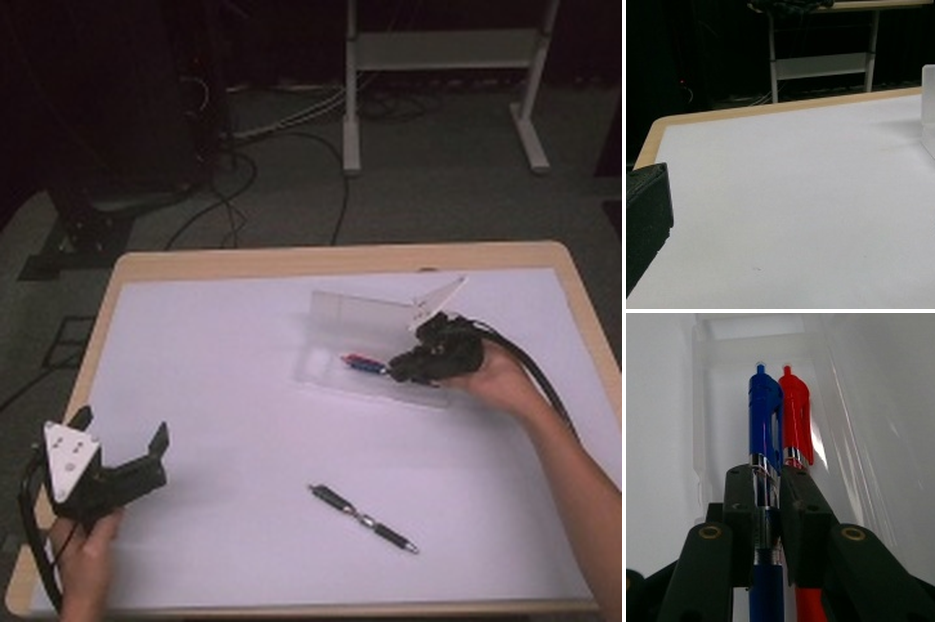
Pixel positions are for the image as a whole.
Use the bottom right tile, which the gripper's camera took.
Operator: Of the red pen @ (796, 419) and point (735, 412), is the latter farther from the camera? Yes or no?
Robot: yes
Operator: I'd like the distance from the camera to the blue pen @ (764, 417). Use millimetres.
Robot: The blue pen @ (764, 417) sits about 119mm away.
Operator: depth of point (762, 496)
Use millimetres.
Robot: The camera is 99mm from point (762, 496).
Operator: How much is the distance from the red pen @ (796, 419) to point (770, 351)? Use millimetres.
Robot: Somewhere around 69mm.
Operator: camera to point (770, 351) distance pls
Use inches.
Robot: The camera is 6.8in from point (770, 351).
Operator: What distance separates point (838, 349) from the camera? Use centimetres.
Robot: About 17.8cm from the camera.
